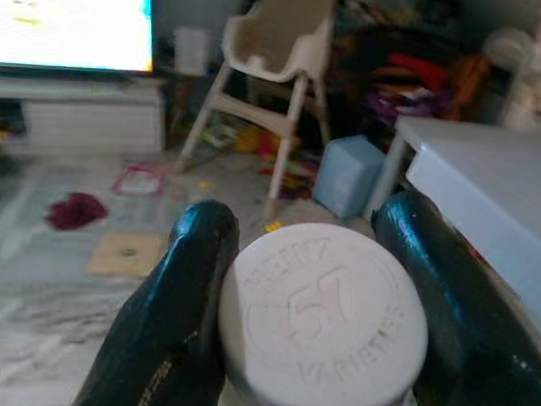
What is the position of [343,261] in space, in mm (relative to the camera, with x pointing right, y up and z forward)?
(14, -11, 74)

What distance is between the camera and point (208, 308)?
2.39 inches

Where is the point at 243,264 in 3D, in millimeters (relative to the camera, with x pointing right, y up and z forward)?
(-5, -12, 75)

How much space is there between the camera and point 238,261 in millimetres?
75

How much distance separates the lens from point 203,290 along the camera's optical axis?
0.200 ft

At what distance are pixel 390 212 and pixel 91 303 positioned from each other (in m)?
1.143

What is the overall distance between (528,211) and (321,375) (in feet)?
3.342

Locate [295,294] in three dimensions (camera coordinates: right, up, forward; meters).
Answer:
(0.005, -0.016, 0.069)

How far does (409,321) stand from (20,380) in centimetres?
108.0

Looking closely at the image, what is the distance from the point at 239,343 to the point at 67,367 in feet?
3.409

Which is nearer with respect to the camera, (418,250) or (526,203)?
(418,250)

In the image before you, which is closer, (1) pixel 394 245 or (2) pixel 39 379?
(1) pixel 394 245

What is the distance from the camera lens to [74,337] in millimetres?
974

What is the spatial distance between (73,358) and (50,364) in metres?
0.048

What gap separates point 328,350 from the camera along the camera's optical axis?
6.3 centimetres

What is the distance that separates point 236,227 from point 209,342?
28mm

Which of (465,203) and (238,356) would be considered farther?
(465,203)

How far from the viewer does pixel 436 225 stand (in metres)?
0.072

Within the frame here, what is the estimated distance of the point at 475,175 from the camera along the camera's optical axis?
1007mm

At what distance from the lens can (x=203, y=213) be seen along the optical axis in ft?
0.251

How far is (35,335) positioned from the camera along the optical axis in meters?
0.968
